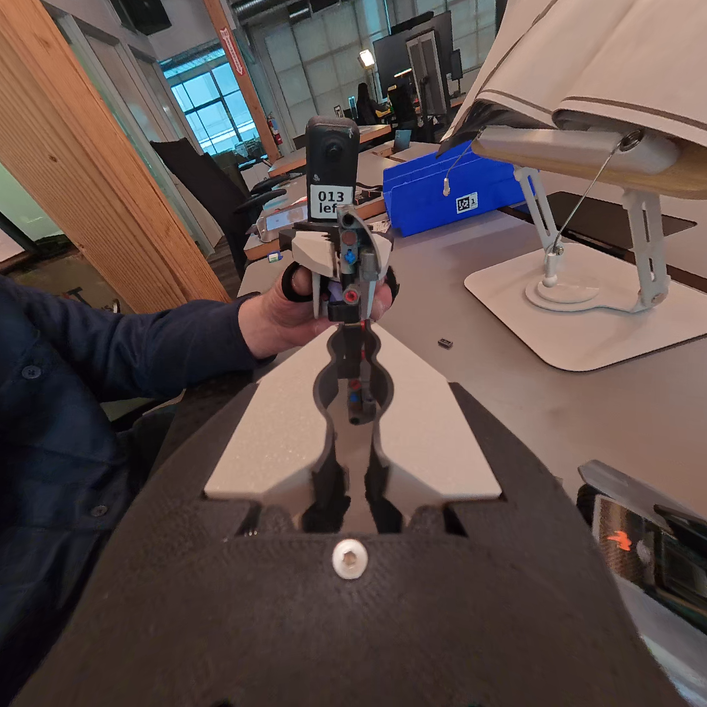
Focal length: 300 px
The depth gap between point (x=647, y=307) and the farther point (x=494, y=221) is 10.9 inches.
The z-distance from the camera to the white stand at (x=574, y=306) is 12.8 inches.
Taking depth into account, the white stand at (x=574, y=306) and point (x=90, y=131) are 34.4 inches apart.
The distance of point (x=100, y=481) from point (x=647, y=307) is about 23.3 inches.
